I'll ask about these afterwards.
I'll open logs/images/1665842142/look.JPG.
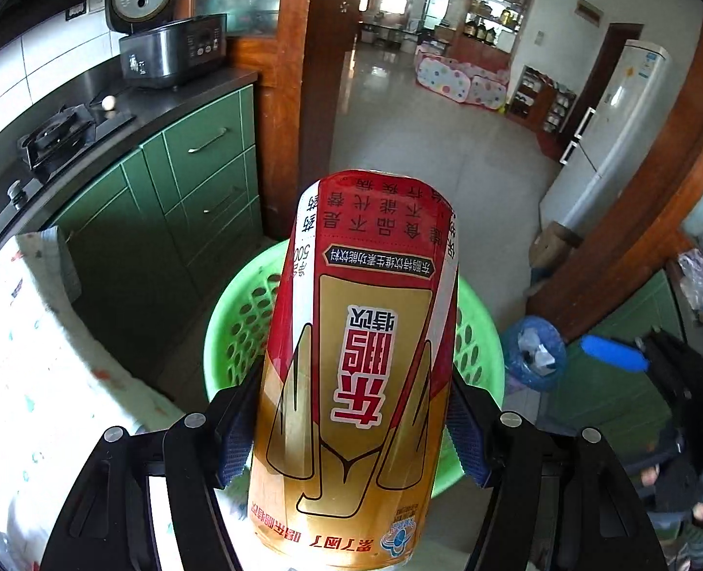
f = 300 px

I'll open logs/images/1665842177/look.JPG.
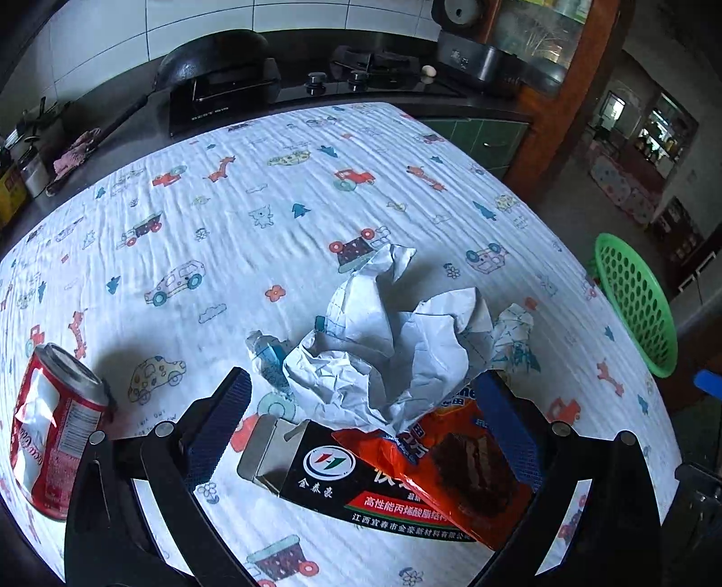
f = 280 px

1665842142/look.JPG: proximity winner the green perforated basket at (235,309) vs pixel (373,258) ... Pixel (373,258)
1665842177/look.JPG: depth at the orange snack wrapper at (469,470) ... 3.9 inches
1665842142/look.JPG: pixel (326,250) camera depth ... 3.7 inches
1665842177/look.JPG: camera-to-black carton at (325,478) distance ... 4.3 inches
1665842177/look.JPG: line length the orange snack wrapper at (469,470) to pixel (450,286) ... 5.4 inches
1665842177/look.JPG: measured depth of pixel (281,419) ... 5.5 inches
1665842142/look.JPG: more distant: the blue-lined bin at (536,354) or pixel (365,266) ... The blue-lined bin at (536,354)
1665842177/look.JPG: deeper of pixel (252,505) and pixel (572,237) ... Pixel (572,237)
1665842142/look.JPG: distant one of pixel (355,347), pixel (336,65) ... Pixel (336,65)
